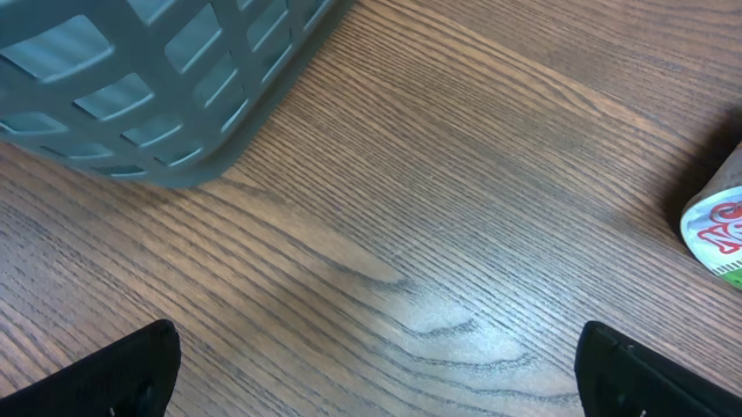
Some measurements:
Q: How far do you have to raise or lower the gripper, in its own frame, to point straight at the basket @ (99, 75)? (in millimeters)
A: 60 up
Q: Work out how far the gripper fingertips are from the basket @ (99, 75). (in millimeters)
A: 103
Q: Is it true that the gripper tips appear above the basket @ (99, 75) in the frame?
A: no
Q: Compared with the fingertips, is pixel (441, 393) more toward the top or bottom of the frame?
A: bottom
